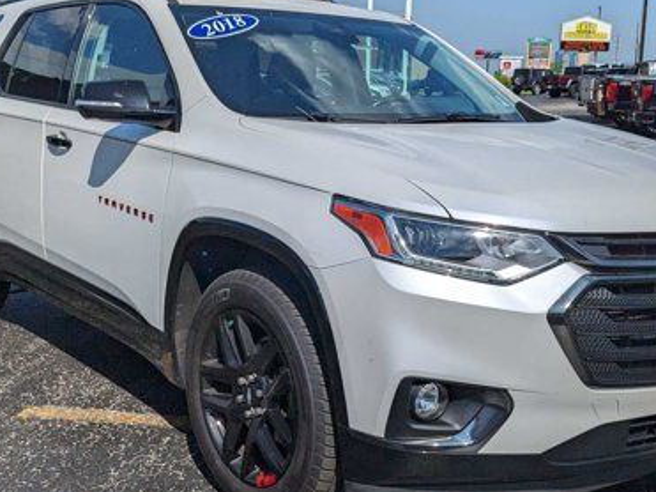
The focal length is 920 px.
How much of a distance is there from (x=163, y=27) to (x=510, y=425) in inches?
83.9

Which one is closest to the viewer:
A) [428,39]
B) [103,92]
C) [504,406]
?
[504,406]

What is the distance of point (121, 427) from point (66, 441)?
0.79 feet

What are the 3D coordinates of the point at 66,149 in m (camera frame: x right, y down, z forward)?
(-1.14, -0.42, 4.02)

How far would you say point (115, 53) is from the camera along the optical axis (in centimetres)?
398

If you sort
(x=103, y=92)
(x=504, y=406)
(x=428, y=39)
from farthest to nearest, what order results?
(x=428, y=39), (x=103, y=92), (x=504, y=406)

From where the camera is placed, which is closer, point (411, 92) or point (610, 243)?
point (610, 243)

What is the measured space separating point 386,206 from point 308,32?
1.59 metres

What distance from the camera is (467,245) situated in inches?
98.4

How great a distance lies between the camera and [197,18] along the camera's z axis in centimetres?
372

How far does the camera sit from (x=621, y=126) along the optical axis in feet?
75.0

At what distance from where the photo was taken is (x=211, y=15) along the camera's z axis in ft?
12.4

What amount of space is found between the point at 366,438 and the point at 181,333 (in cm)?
106

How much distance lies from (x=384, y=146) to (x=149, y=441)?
5.53 feet

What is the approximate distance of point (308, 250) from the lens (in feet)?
8.89

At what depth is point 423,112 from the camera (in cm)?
370

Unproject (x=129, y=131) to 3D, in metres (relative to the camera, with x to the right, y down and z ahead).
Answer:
(-0.77, -0.45, 3.61)

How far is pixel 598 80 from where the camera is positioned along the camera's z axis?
24.2 m

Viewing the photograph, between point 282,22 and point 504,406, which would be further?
point 282,22

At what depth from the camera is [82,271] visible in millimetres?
3974

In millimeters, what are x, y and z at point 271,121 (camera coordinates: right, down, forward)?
(-197, -436, 3221)

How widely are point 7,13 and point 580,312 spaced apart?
3845 mm

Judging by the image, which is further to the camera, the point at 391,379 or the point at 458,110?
the point at 458,110
